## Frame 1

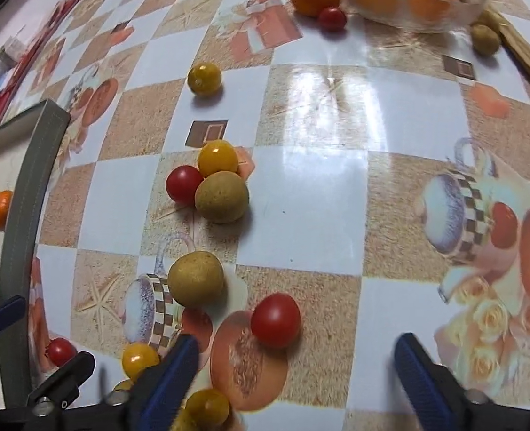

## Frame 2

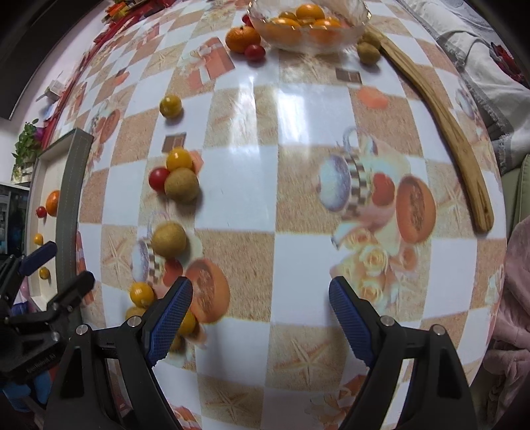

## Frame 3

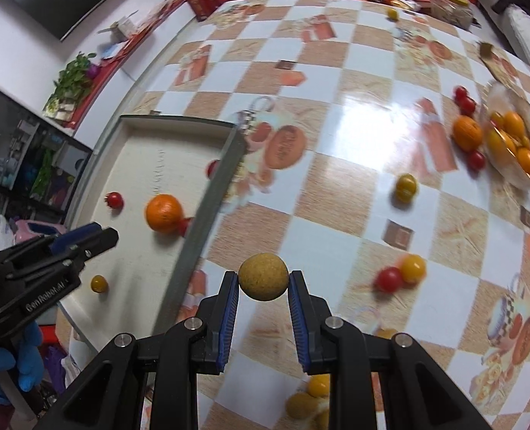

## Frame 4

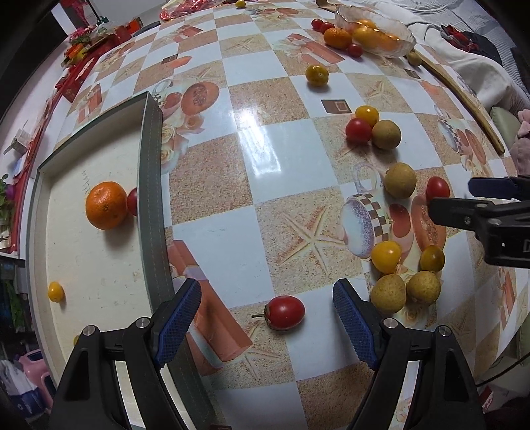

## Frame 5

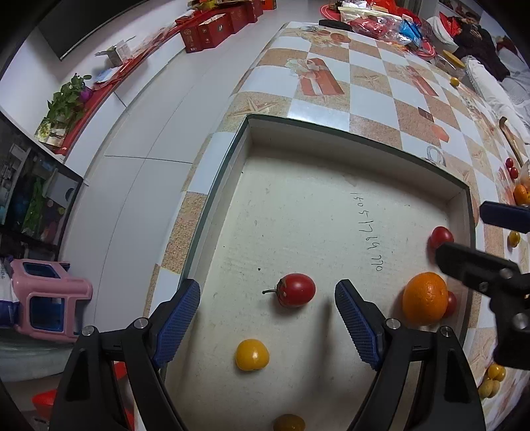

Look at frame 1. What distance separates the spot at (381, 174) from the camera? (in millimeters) 141
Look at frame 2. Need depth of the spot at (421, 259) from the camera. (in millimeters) 118
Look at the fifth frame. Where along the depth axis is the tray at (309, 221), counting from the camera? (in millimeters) 146
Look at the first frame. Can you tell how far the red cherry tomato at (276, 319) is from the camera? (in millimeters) 116
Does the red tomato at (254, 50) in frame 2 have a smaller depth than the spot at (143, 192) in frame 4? nope
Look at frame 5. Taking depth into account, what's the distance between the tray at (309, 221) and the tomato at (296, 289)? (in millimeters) 53
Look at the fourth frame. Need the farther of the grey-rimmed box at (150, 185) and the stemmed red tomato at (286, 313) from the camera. grey-rimmed box
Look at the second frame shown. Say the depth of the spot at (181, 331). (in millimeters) 134
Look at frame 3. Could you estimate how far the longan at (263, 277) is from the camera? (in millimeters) 112
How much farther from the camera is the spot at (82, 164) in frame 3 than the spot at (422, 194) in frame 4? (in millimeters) 1030
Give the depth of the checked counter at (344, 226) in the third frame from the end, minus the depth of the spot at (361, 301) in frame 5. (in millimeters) 103
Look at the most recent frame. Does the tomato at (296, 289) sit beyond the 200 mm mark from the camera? nope
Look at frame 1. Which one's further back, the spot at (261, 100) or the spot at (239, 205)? spot at (261, 100)
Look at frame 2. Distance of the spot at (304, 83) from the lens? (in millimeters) 147
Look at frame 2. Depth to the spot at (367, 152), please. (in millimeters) 133
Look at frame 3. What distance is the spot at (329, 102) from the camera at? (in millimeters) 230
